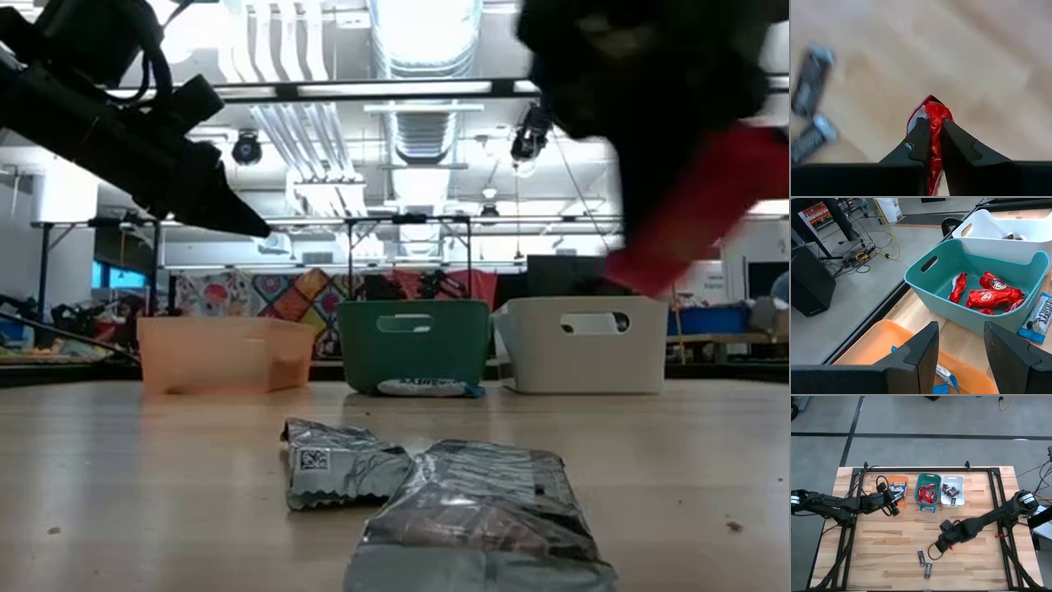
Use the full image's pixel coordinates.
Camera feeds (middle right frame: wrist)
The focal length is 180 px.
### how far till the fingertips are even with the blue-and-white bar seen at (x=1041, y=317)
0.130 meters

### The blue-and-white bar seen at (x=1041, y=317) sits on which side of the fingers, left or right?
Right

